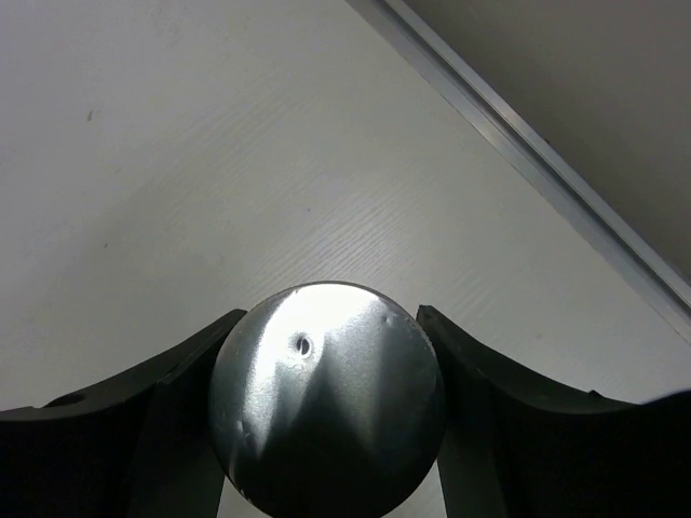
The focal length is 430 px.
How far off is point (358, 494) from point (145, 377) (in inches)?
1.97

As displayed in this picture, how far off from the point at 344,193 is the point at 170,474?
8.12 inches

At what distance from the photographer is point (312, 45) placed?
28.6cm

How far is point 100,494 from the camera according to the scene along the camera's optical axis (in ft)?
0.206

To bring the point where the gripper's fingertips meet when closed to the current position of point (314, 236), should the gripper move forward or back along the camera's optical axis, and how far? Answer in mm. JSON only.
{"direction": "forward", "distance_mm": 113}

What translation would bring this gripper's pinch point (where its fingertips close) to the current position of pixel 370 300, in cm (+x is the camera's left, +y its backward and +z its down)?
(-1.0, 5.2, -1.1)

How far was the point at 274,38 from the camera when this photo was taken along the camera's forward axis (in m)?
0.287

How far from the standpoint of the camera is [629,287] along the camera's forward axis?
0.857 feet

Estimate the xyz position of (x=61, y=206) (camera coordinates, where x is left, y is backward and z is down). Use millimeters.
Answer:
(179, -263, -35)

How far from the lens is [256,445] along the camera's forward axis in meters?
0.087

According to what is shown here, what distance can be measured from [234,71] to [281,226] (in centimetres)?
11.2

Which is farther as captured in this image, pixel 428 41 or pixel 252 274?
pixel 428 41

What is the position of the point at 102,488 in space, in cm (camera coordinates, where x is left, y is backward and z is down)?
(3.6, -6.2, 3.3)

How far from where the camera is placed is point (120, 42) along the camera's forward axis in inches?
11.21

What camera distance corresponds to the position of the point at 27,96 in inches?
10.89

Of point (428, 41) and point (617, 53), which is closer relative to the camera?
point (617, 53)

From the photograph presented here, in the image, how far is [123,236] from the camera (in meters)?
0.260

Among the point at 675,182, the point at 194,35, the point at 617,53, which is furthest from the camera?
the point at 194,35

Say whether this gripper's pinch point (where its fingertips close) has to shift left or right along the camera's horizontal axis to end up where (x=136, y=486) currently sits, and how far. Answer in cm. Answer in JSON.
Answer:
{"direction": "left", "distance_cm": 3.0}

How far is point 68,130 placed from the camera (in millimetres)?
273

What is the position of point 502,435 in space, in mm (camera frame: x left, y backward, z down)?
(-25, -67, 27)

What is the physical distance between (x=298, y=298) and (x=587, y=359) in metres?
0.225

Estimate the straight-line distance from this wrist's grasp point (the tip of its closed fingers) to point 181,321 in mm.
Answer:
139

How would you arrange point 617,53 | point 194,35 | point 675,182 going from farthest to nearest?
point 194,35 > point 675,182 > point 617,53

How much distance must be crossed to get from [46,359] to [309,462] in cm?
23.2

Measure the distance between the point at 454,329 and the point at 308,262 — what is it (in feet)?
0.499
